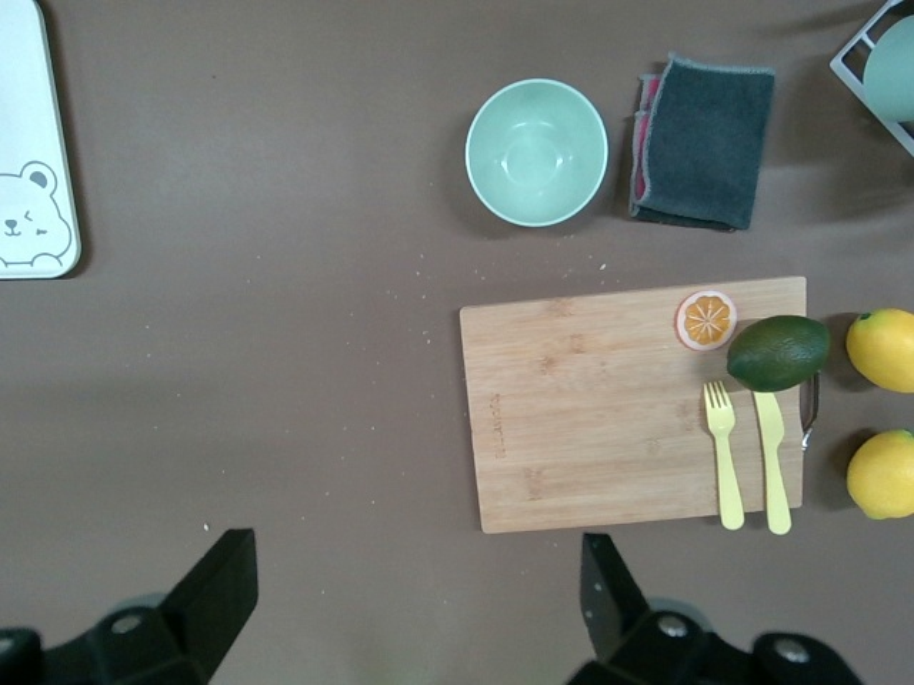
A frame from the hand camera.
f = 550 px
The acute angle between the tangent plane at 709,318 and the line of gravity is 89°.
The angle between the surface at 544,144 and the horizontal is 16°.
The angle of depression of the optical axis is 79°.
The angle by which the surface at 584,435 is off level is 1°.
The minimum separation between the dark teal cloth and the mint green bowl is 0.032 m.
